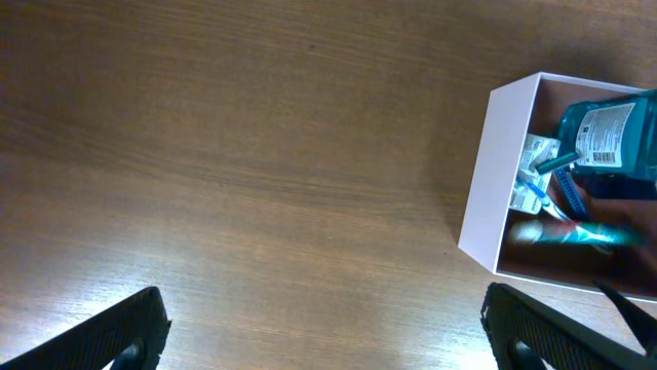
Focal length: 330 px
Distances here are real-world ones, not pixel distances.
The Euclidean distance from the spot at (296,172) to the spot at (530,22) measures 12.7 inches.
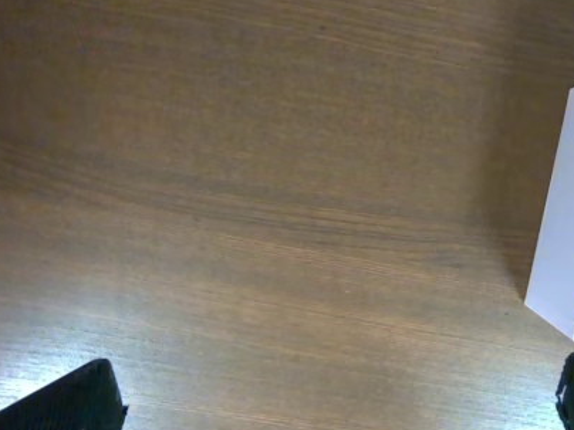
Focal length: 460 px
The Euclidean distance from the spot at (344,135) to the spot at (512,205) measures 6.2 inches.
